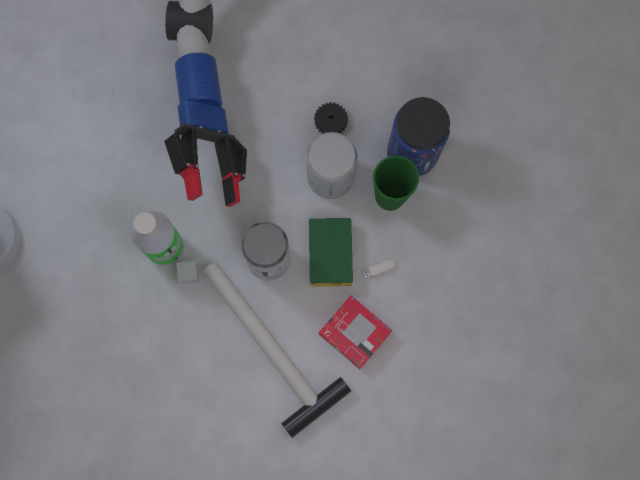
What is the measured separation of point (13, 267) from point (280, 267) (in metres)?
0.418

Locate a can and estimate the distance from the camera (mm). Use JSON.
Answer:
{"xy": [266, 251], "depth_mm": 1246}

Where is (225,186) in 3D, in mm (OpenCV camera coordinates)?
(-139, -79, 1314)

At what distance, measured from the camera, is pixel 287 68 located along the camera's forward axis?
1.431m

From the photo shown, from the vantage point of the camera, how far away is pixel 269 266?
124.4cm

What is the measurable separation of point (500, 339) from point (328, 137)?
39.8 centimetres

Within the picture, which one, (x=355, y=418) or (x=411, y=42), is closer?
(x=355, y=418)

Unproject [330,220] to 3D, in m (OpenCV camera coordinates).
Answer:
(0.016, -0.029, 1.343)

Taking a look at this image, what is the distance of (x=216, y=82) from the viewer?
4.343 ft

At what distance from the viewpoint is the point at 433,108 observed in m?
1.264

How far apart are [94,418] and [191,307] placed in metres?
0.215

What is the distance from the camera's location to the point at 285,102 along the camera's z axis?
4.655ft

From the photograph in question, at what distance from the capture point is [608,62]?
1.435 metres

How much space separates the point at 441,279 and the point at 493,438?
246mm

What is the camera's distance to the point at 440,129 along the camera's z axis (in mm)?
1258

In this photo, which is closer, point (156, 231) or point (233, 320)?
point (156, 231)

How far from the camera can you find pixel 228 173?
131.6cm

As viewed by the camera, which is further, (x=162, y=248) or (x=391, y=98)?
(x=391, y=98)
